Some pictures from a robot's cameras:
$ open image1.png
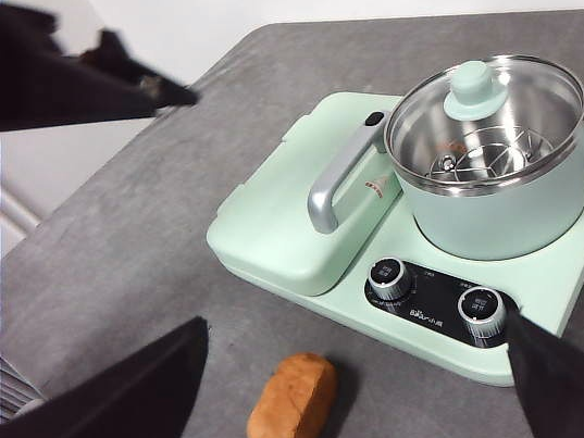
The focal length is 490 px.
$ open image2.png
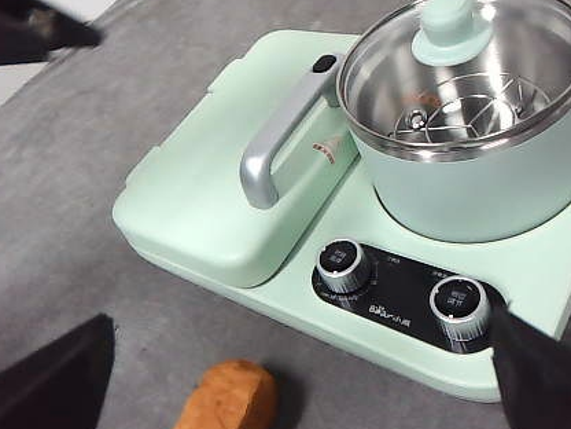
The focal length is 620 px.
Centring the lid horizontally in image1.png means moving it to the left.
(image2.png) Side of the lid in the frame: right.
